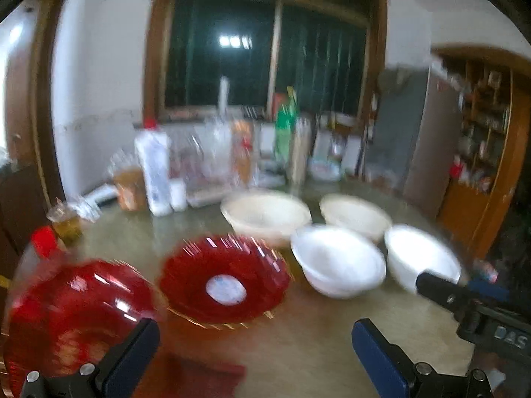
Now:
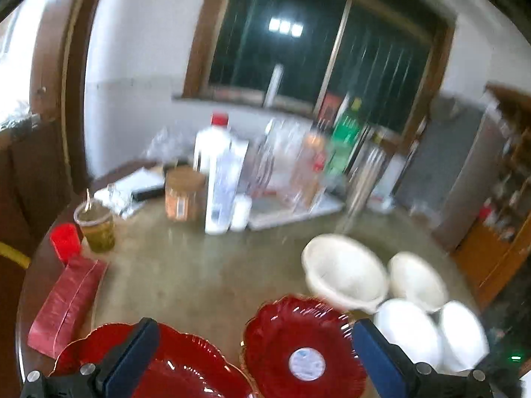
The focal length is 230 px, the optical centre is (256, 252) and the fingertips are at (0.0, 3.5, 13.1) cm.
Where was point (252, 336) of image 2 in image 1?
[168, 270]
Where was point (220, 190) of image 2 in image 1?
[153, 174]
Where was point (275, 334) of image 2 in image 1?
[191, 266]
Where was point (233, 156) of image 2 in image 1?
[158, 146]
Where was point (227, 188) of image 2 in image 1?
[158, 172]
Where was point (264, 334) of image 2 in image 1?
[180, 268]
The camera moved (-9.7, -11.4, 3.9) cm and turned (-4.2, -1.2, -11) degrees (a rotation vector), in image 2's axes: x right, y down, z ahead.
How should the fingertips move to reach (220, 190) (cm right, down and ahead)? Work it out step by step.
Match in image 1: (153, 174)
Lens distortion: too large to triangulate
Depth ≈ 33.9 cm
Right of the camera ≈ -5.4 cm
Down from the camera ≈ -9.5 cm
From the fingertips = (right, down, depth) − fingertips = (-5.4, -9.5, 33.9) − (0.0, 3.5, 13.1) = (-5.4, -13.0, 20.8) cm
Would closing now pinch that exact spot? no
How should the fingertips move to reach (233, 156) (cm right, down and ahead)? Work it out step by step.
Match in image 1: (158, 146)
Lens distortion: too large to triangulate
Depth ≈ 31.5 cm
Right of the camera ≈ -3.2 cm
Down from the camera ≈ -14.0 cm
From the fingertips = (right, down, depth) − fingertips = (-3.2, -14.0, 31.5) − (0.0, 3.5, 13.1) = (-3.2, -17.5, 18.4) cm
Would closing now pinch that exact spot? no
